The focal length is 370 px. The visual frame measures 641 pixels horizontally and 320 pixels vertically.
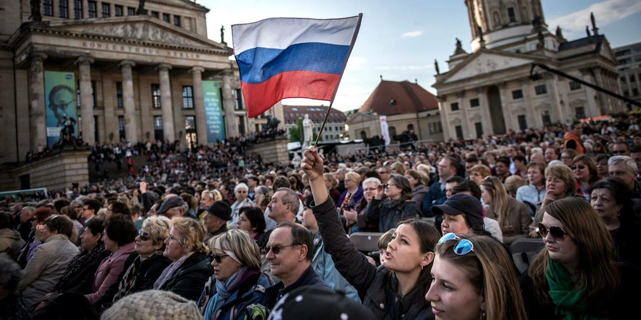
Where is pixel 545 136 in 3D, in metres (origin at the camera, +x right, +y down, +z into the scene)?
(13.63, -1.41, 22.75)

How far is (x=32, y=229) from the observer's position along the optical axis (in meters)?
7.09

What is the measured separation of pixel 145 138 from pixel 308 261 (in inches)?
1525

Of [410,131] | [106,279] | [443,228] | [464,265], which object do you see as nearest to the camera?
[464,265]

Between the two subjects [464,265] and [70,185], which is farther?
[70,185]

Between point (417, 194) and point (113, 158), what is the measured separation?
1147 inches

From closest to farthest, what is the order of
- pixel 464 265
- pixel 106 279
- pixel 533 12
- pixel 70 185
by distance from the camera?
pixel 464 265
pixel 106 279
pixel 70 185
pixel 533 12

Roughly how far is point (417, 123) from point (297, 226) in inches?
2704

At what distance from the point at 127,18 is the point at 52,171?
51.8 feet

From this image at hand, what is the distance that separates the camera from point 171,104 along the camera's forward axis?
122ft

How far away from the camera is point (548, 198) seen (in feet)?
14.8

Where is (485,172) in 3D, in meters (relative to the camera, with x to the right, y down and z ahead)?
(3.03, 0.22, 6.88)

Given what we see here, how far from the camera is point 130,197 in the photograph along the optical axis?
43.5 ft

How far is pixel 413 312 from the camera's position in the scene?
2.49 meters

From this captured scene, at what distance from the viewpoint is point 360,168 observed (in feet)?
31.7

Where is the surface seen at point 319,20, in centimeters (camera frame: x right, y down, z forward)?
(-1, -149, 400)

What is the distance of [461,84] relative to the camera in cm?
5816

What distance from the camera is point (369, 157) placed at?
78.4 ft

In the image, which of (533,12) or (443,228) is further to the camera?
(533,12)

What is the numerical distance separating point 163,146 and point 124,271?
31.2m

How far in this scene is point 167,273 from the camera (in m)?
4.00

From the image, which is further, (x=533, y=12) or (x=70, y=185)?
(x=533, y=12)

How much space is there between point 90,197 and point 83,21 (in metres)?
29.0
